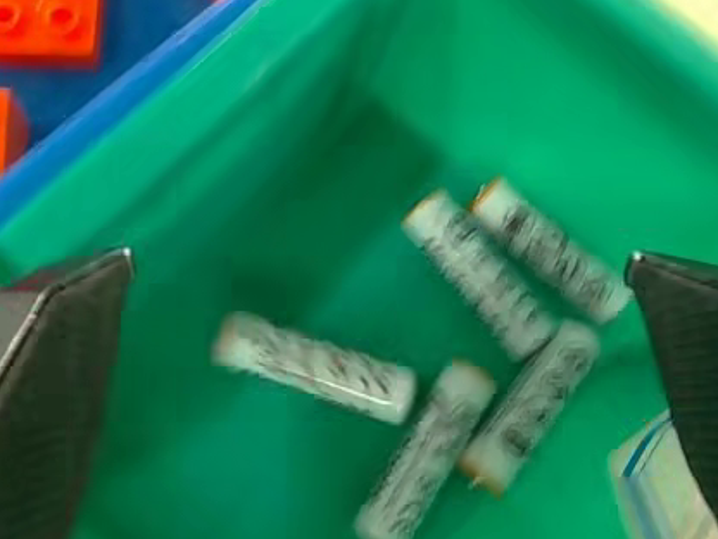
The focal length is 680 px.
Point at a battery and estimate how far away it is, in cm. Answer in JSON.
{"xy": [358, 382], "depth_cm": 17.8}
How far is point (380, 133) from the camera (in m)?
0.207
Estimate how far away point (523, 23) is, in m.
0.152
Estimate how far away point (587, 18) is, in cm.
14.0
